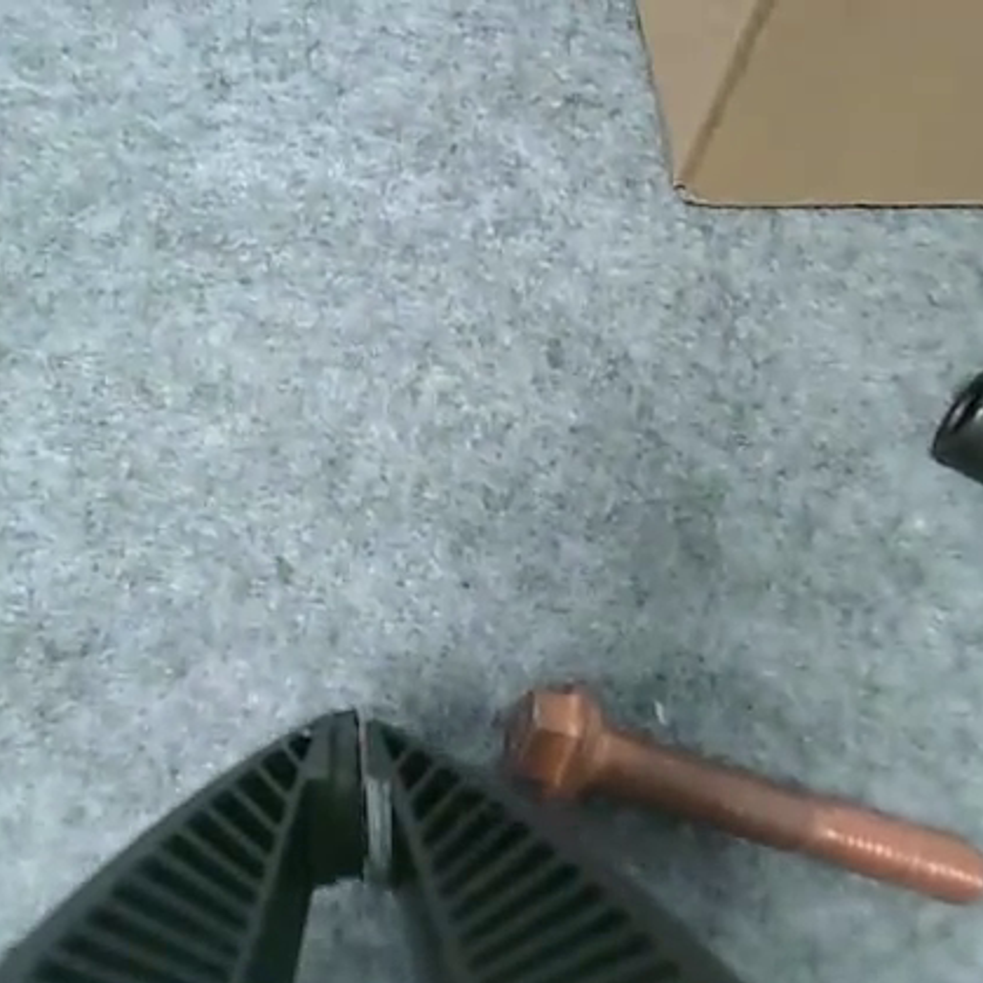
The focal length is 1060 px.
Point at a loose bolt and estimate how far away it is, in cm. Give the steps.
Pixel: (735, 801)
Edge pixels: (509, 721), (970, 901)
Span in pixels = sqrt((970 - 509)^2 + (901 - 721)^2) = 495 px
Actual span: about 7.4 cm
Distance = focal length * actual span / span in pixels = 1060 * 7.4 / 495 = 15.8 cm
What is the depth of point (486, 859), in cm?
10.2
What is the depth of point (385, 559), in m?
0.175
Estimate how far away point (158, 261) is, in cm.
19.1
